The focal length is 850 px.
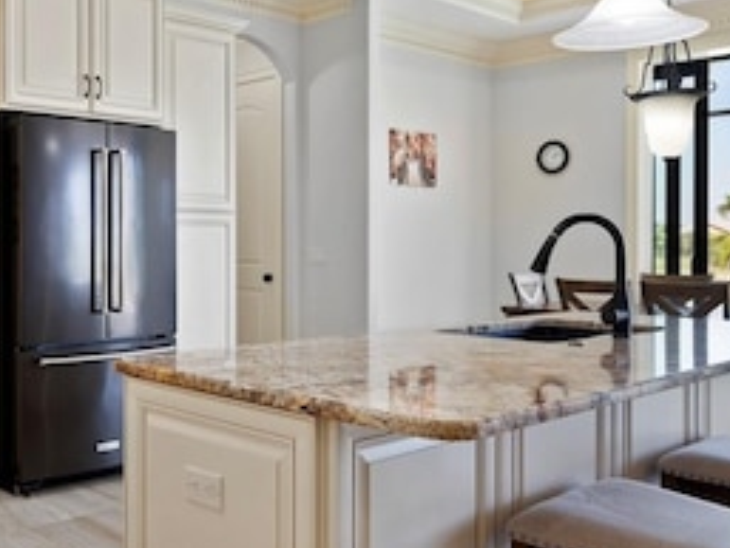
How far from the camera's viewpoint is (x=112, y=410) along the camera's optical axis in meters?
3.95

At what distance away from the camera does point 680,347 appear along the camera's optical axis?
2.44m

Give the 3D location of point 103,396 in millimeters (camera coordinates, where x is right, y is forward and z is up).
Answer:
(-1248, 3897, -583)

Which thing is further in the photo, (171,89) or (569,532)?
(171,89)

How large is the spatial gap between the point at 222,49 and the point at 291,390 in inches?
149

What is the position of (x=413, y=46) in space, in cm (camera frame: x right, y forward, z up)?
(34, 678, 179)

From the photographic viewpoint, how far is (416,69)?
22.5ft

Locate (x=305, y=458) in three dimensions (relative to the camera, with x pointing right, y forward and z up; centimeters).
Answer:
(-11, 153, -33)

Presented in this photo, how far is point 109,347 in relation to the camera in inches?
154

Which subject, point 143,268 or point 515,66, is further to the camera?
point 515,66

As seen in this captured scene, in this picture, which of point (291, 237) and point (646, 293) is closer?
point (646, 293)

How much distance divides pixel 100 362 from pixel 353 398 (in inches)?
107

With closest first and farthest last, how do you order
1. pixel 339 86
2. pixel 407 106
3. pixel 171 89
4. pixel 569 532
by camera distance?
1. pixel 569 532
2. pixel 171 89
3. pixel 339 86
4. pixel 407 106

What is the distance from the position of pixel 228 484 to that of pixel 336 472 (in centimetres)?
27

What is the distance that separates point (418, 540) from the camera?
5.74 ft

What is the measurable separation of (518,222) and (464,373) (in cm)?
587

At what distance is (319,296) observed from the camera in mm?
5718

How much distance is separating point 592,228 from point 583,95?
3.51ft

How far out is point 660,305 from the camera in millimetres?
4506

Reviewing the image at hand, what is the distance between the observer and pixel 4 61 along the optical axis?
3.60m

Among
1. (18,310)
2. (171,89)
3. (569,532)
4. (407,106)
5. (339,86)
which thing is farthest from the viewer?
(407,106)

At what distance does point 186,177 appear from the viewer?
4.77m

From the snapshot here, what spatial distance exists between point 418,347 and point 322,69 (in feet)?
12.4
